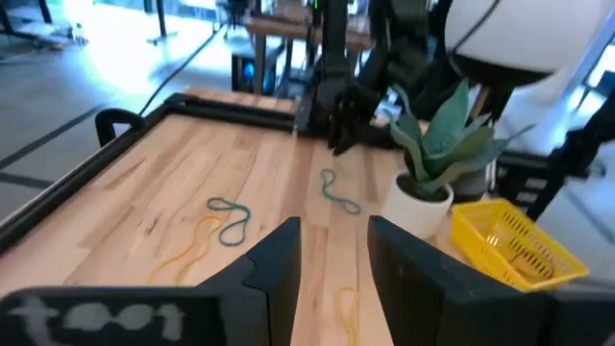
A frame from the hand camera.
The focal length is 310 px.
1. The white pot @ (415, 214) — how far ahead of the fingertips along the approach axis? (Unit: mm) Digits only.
330
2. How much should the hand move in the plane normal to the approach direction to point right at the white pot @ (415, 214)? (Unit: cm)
15.0 to the right / 16.1 down
